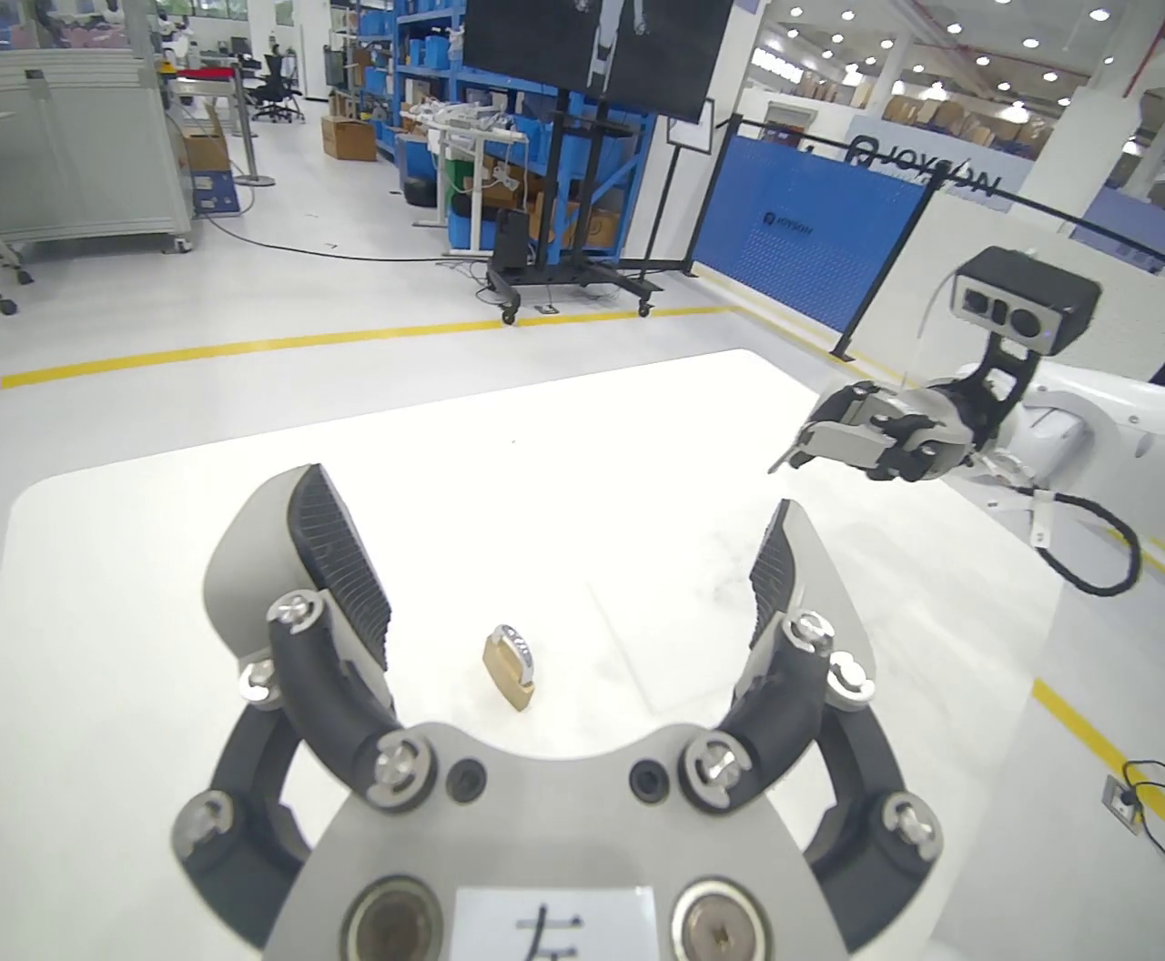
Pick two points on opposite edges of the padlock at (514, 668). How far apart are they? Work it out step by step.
Physical size ≈ 4.5 cm
Endpoints: (491, 633), (532, 695)
Size in the image = √((532 - 491)² + (695 - 633)²) = 74 px
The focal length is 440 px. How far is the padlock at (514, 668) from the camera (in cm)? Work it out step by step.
Depth = focal length × physical size / size in the image = 440 × 4.5 / 74 = 26.8 cm
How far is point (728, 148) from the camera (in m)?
3.045
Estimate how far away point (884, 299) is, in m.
2.603
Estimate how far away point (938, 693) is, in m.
0.362
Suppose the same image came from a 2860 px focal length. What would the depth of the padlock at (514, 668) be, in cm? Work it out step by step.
Depth = focal length × physical size / size in the image = 2860 × 4.5 / 74 = 173.9 cm
